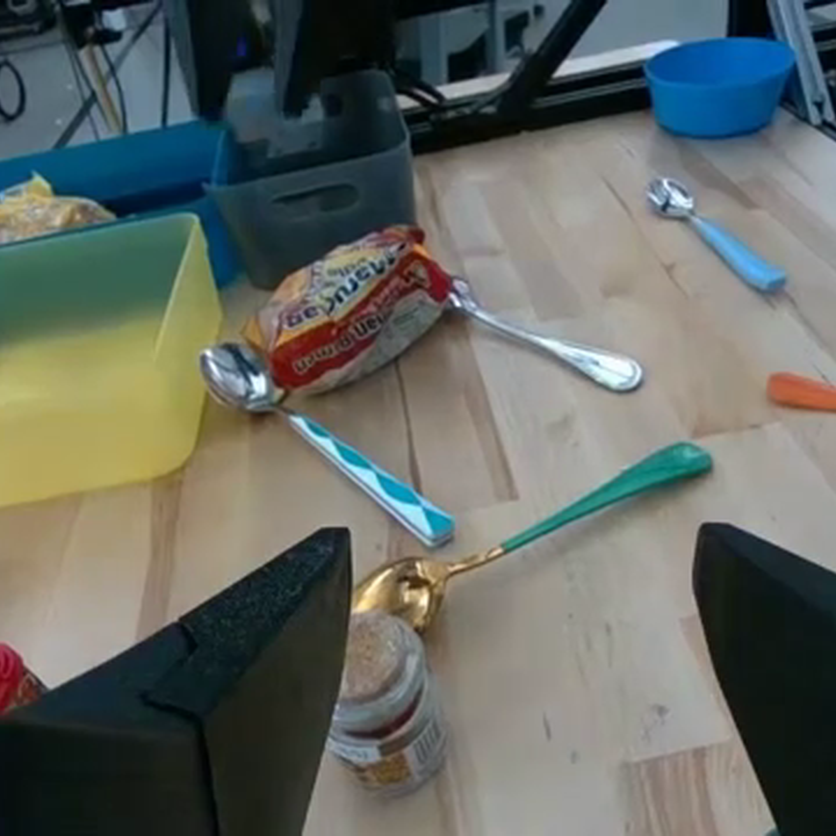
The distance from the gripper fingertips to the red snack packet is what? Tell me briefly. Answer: Estimated at 12.1 inches.
